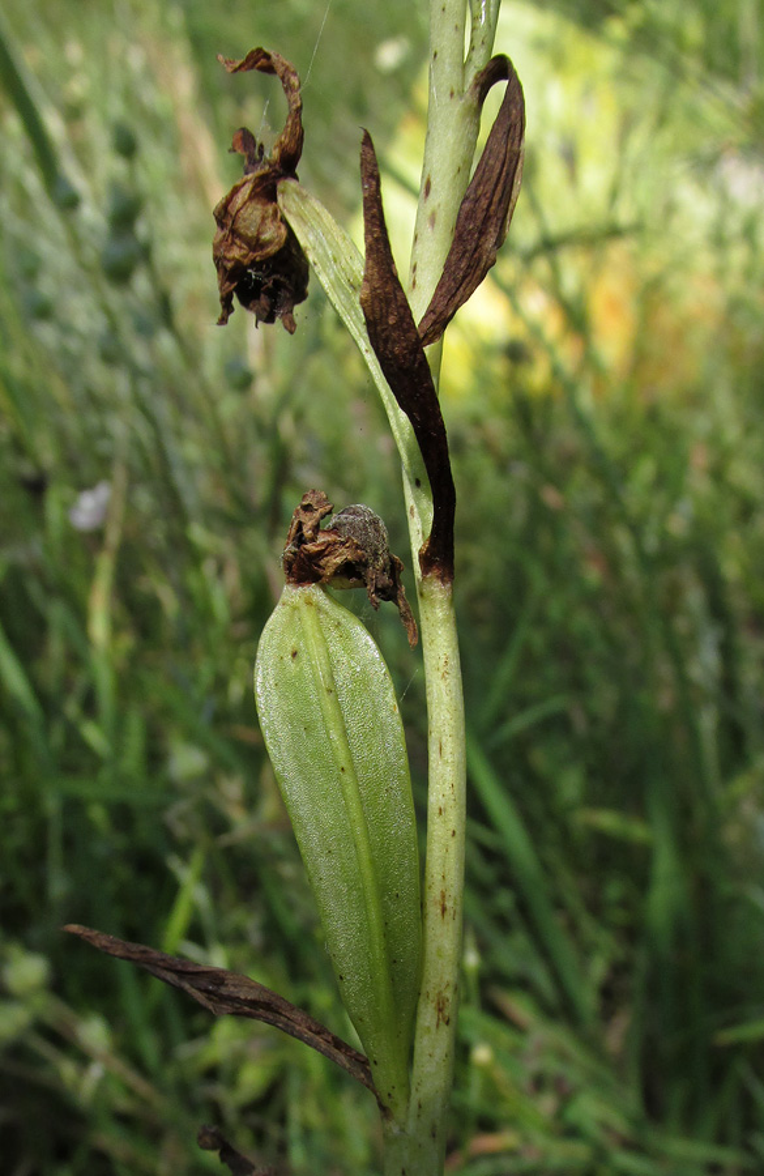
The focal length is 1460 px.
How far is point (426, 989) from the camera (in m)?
0.083
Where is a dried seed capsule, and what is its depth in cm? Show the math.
Position in the image: (349, 812)
Edge pixels: (306, 588), (404, 1110)
Size in pixels = √((404 − 306)² + (1110 − 588)²) = 531 px
Real size ≈ 3.0 cm
Distance = focal length × real size ÷ size in pixels = 1460 × 3.0 ÷ 531 = 8.2 cm
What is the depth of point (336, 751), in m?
0.084
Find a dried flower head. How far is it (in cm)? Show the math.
Position in the image: (257, 213)
Edge pixels: (257, 320), (270, 54)
Size in pixels = √((270 − 257)² + (320 − 54)²) = 266 px
Real size ≈ 1.6 cm
Distance = focal length × real size ÷ size in pixels = 1460 × 1.6 ÷ 266 = 8.8 cm
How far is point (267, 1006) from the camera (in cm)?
8.5
